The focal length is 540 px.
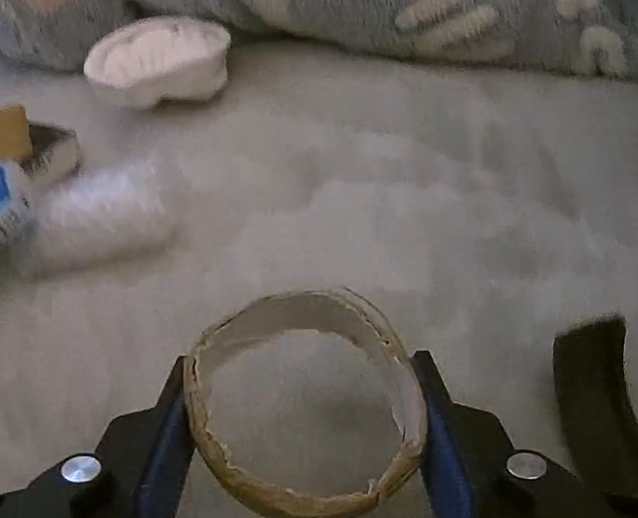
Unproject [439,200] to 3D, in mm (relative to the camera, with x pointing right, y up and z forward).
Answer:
(44, 21, 189)

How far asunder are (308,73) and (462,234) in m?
0.124

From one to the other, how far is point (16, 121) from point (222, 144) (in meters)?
0.090

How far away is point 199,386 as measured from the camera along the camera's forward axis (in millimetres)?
105

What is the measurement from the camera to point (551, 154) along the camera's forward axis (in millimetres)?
198

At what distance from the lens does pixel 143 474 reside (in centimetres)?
7.8

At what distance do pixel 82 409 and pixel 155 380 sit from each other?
2.5 centimetres

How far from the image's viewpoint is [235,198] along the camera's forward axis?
7.97 inches

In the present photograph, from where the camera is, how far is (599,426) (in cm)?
11.9

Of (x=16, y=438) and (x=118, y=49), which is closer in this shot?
(x=16, y=438)

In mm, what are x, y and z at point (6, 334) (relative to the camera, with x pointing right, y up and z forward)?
(-110, -28, 166)

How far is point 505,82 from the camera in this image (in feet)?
0.762

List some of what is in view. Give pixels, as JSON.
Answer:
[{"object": "clear crumpled wrapper", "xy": [105, 215]}]

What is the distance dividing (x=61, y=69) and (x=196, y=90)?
0.118 meters

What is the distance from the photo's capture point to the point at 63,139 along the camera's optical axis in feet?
0.728

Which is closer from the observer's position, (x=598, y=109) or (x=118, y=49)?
(x=598, y=109)

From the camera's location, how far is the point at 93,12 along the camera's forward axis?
25.8cm

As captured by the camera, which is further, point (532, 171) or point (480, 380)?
point (532, 171)
